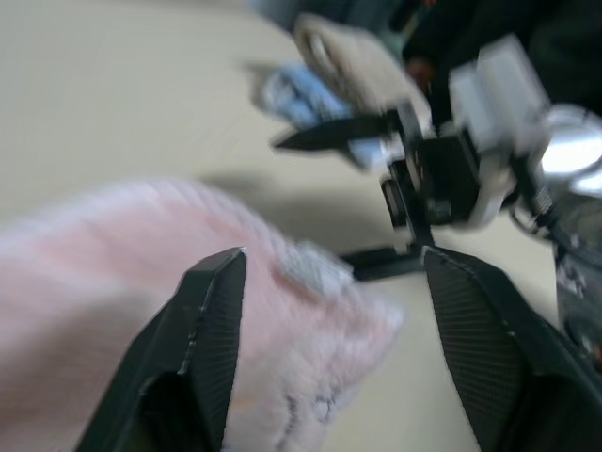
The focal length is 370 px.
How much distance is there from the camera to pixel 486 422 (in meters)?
0.070

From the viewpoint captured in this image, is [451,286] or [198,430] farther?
[451,286]

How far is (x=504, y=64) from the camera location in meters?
0.151

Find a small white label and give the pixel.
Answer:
(312,267)

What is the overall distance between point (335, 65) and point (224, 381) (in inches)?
14.83

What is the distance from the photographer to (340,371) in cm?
17.3

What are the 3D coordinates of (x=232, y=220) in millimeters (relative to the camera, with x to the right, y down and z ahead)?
(-37, -4, 206)

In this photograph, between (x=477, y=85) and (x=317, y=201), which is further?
(x=317, y=201)

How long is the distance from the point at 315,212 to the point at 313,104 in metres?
0.164

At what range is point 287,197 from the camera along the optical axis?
26.7cm

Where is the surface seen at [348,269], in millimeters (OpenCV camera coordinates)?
(25, 22, 192)

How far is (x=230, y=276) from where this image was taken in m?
0.087

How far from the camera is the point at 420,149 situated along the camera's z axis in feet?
0.649

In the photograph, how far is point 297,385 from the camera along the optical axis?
0.158 metres

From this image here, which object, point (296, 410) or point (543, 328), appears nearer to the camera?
point (543, 328)

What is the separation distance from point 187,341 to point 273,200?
199 millimetres

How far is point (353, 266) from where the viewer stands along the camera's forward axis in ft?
0.607

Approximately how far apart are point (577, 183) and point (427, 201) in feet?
0.319
